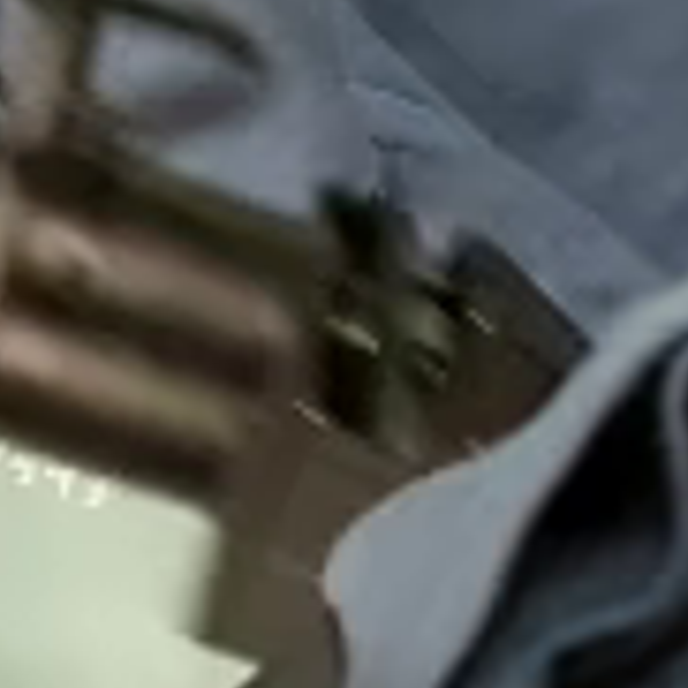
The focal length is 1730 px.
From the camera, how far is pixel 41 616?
1.772ft

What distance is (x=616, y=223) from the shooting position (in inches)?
16.46

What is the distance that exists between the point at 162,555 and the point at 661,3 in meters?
0.22

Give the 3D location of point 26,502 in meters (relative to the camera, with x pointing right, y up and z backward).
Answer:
(-0.099, -0.049, -0.542)

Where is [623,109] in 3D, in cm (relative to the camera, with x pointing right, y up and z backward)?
(6.8, 5.7, -41.8)

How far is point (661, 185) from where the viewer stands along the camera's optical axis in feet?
1.35

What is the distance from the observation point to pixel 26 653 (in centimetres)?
54.5

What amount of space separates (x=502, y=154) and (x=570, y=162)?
1.9 centimetres

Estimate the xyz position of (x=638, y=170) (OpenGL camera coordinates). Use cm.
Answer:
(7.1, 4.2, -41.5)

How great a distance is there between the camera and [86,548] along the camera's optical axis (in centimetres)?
52.9

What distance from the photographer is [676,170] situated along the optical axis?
410 millimetres

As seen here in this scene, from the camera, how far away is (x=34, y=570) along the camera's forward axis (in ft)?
1.77

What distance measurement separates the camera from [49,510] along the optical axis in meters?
0.54

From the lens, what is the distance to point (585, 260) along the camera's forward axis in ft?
1.36
